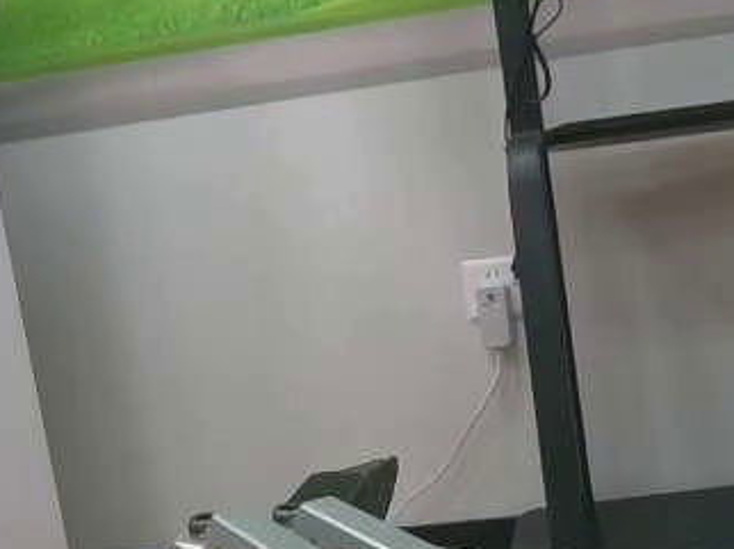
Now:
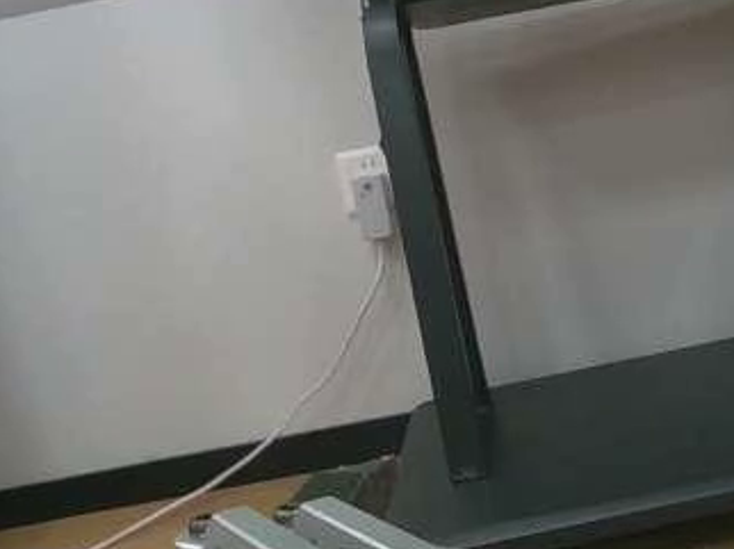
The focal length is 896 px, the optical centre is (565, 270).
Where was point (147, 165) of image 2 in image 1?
[285, 259]
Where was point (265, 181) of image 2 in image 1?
[394, 282]
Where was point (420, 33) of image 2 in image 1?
[554, 155]
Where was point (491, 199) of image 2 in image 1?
[609, 315]
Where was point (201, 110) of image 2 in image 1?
[341, 212]
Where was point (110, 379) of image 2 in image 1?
[231, 458]
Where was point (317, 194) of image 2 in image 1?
[442, 299]
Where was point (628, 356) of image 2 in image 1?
[732, 480]
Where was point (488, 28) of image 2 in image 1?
[619, 151]
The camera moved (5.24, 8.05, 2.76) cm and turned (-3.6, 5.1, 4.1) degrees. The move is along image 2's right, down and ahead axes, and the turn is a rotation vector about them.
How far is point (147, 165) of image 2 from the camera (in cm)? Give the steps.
In image 1: (285, 259)
Lens distortion: small
Corrected for the turn = (285, 259) rotated by (3.6, -5.1, -4.1) degrees = (192, 225)
Parallax in y = 225 - 165 = 60 px
Pixels from centre = 225 - 270 = -45 px
Depth = (focal length · move down - pixels from centre · move ahead) / parallax = (896 · 8.05 - (-45) · 2.76) / 60 = (7212.8 - (-124.2)) / 60 = 7337 / 60 = 122.3 cm
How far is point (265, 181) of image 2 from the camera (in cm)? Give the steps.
In image 1: (394, 282)
Lens distortion: small
Corrected for the turn = (394, 282) rotated by (3.6, -5.1, -4.1) degrees = (309, 241)
Parallax in y = 241 - 181 = 60 px
Pixels from centre = 241 - 270 = -29 px
Depth = (focal length · move down - pixels from centre · move ahead) / parallax = (896 · 8.05 - (-29) · 2.76) / 60 = (7212.8 - (-80.04)) / 60 = 7292.84 / 60 = 121.5 cm
